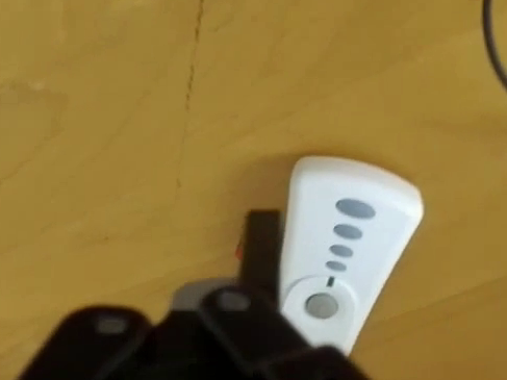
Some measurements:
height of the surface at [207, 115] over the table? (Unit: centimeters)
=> 0.0 cm
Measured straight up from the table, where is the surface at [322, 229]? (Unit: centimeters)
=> 3.0 cm
